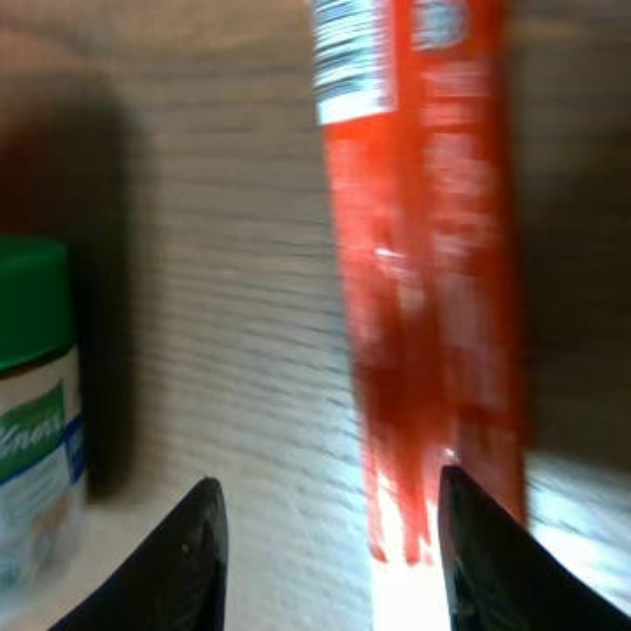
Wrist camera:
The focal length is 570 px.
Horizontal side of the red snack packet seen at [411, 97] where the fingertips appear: left
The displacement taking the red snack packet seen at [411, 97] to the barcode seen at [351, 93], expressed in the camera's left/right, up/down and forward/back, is 0.009 m to the left, 0.002 m up and 0.004 m forward.
